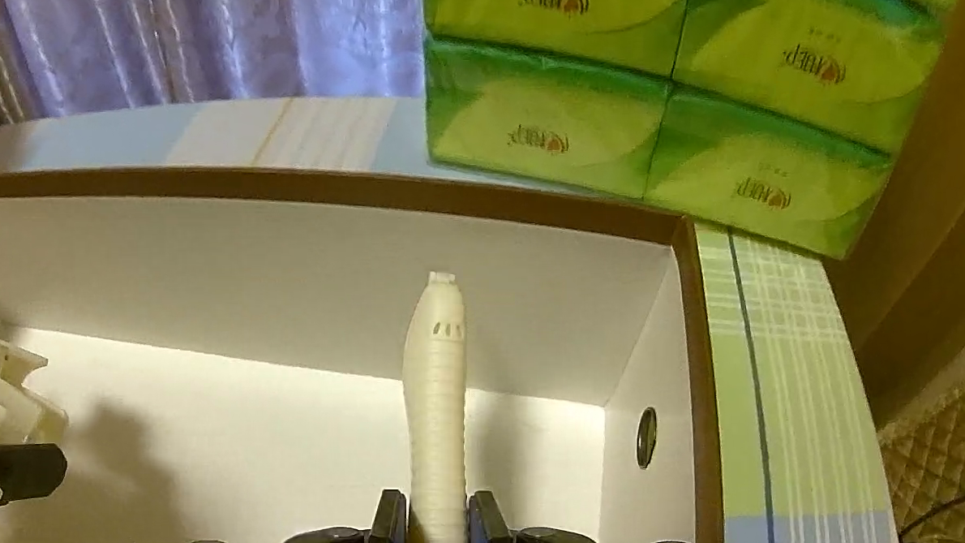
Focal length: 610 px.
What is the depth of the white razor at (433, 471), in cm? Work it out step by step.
Actual span ≈ 1.2 cm
Endpoints: (410, 472), (466, 470)
Span in the image = √((466 − 410)² + (472 − 470)²) = 56 px
Depth = focal length × actual span / span in the image = 610 × 1.2 / 56 = 13.1 cm
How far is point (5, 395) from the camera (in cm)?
16.8
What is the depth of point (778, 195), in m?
0.285
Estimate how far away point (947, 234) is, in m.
0.429
